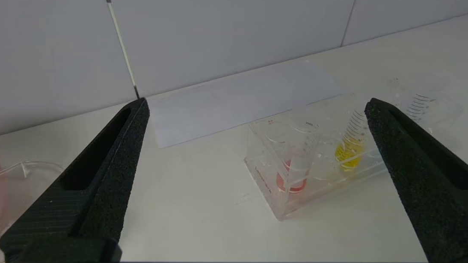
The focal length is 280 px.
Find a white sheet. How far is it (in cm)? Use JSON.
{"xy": [211, 107], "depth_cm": 41.8}
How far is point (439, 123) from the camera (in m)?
0.403
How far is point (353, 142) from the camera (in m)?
0.283
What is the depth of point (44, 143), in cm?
36.9
